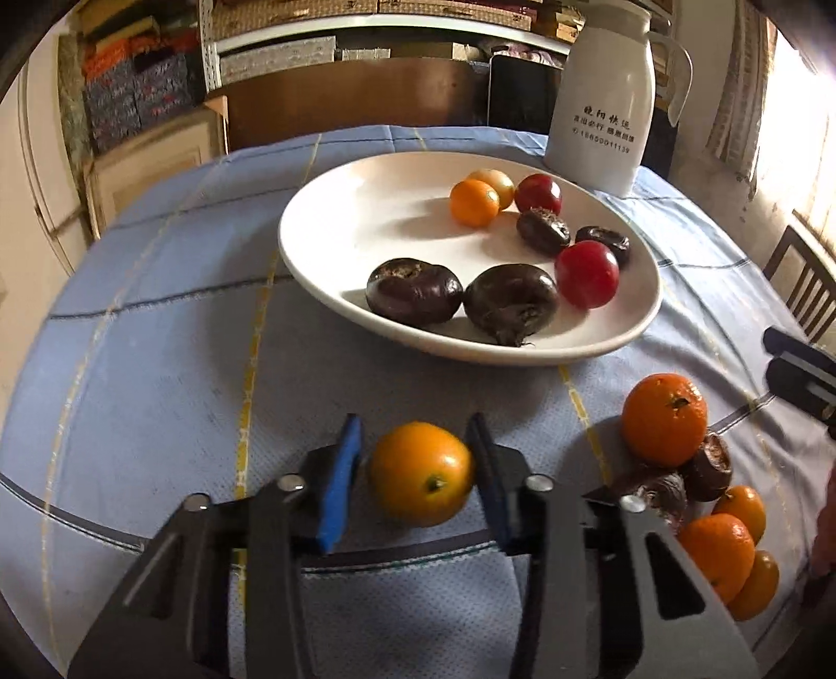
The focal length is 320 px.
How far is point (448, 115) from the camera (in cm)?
88.7
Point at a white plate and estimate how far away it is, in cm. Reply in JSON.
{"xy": [372, 210], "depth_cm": 23.4}
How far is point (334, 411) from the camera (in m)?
0.136
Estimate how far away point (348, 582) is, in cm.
9.0
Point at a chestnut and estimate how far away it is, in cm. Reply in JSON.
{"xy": [512, 300], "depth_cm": 12.3}
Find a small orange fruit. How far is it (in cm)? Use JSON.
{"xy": [419, 465], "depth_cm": 8.9}
